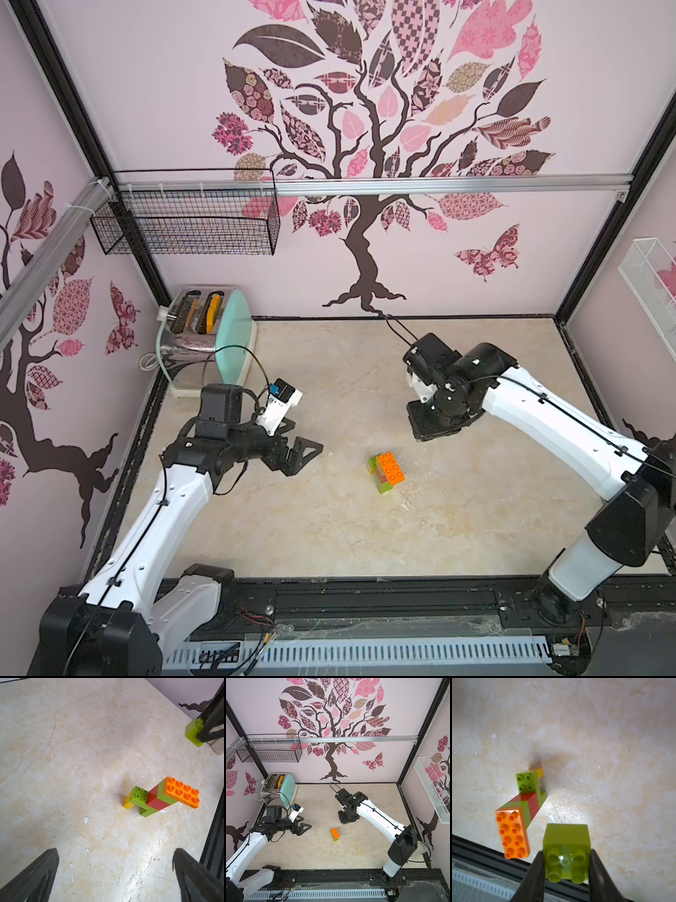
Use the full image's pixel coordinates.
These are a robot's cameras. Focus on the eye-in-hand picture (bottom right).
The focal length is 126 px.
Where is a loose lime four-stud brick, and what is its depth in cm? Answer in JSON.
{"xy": [566, 849], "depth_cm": 8.3}
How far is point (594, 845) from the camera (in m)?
0.29
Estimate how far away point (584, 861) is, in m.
0.08
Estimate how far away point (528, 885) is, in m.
0.06
